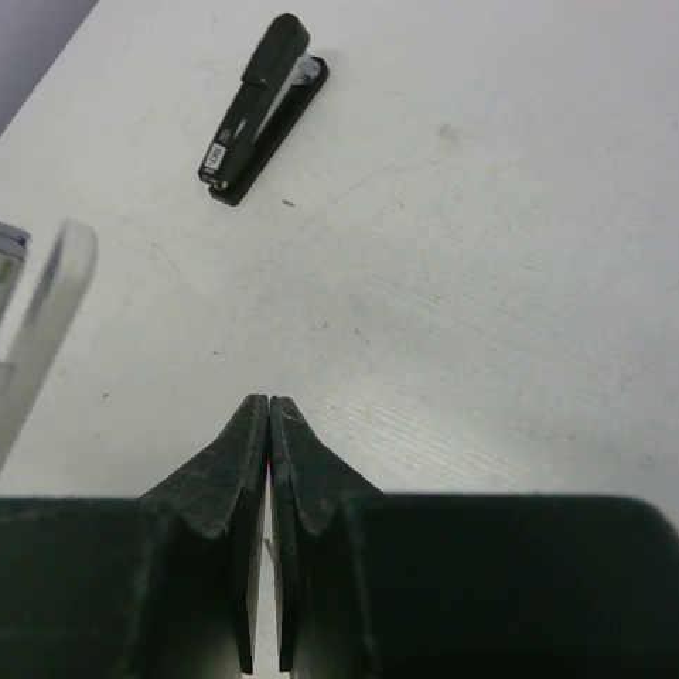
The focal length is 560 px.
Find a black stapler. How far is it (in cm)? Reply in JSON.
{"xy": [283, 78], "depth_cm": 44.4}
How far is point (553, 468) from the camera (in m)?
0.305
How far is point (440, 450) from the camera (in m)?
0.330
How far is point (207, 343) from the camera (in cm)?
41.9
